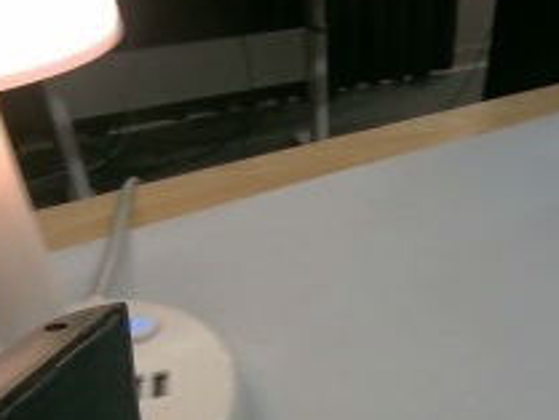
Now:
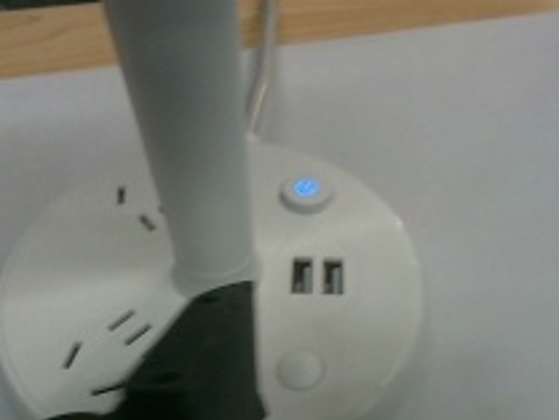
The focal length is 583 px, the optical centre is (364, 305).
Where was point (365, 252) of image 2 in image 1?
[185, 363]
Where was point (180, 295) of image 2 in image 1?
out of view
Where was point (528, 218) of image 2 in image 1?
[340, 319]
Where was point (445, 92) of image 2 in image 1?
[270, 240]
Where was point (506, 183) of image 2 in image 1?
[322, 297]
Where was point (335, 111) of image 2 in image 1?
[179, 269]
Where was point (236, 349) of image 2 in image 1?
on the gripper
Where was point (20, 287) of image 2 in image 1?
out of view
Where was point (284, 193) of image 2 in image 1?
hidden
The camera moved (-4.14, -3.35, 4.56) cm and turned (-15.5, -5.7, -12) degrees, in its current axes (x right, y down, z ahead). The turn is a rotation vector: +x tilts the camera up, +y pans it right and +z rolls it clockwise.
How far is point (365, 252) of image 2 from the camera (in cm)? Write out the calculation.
In image 1: (185, 363)
Lens distortion: small
Without the rotation = (185, 363) rotated by (15.5, 5.7, 12) degrees = (253, 173)
Shift in x = 253 − 365 = -112 px
Pixels from centre = 253 − 364 = -111 px
Depth = (focal length × move right − pixels from centre × move ahead) ÷ shift = (583 × (-4.14) − (-111) × 4.56) ÷ (-112) = (-2413.62 − (-506.16)) ÷ (-112) = -1907.46 ÷ (-112) = 17.0 cm
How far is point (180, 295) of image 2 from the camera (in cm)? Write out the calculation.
In image 1: out of view, so can't triangulate
Depth ≈ 15.6 cm
